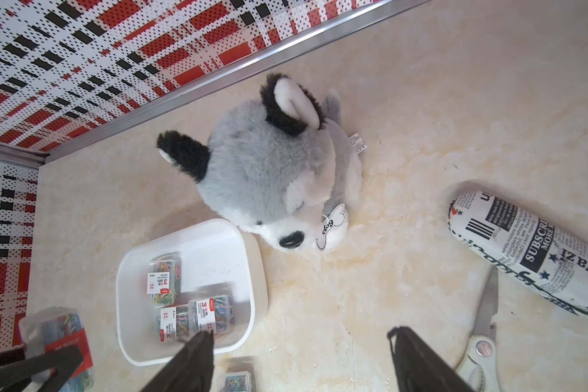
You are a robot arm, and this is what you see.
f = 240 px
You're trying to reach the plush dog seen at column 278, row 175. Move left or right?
left
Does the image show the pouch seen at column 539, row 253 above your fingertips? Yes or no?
yes
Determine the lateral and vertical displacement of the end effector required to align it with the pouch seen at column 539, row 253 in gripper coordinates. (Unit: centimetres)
right: 23.5 cm and down: 5.4 cm
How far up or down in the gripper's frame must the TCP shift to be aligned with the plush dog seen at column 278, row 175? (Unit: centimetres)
up: 3.6 cm
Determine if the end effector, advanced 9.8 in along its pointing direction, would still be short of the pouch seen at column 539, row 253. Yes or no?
no
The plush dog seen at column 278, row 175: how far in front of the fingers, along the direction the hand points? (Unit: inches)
3.6 in
